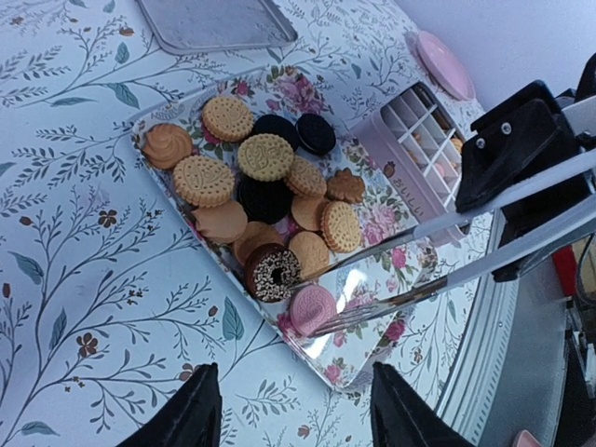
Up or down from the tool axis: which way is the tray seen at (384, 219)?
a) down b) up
a)
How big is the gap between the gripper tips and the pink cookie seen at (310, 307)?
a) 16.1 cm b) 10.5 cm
a)
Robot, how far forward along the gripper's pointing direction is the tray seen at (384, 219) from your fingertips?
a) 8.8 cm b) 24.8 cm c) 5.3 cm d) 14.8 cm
b)
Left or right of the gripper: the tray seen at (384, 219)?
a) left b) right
b)
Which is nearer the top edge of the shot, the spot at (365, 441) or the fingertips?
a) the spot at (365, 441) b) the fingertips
b)
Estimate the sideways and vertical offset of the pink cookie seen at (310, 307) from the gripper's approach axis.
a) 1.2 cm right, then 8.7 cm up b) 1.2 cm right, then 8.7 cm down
b)
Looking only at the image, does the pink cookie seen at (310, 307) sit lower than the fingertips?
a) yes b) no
b)
